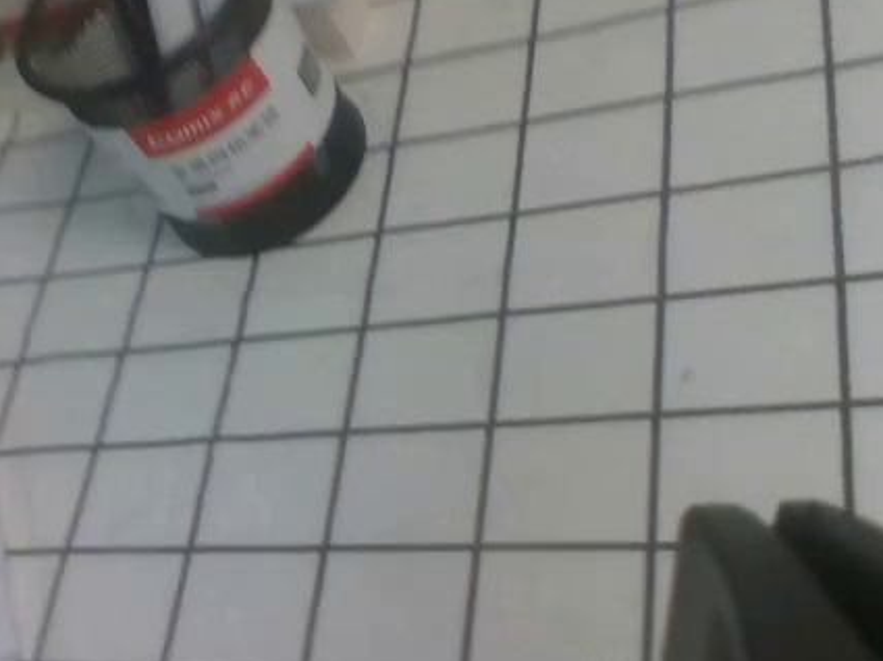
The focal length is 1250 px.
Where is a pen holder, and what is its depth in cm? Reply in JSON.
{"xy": [200, 92], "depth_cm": 39.4}
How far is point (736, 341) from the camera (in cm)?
35.7
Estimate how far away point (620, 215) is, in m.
0.397
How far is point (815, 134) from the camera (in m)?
0.381
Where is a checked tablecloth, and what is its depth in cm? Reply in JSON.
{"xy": [568, 362], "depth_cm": 37.7}
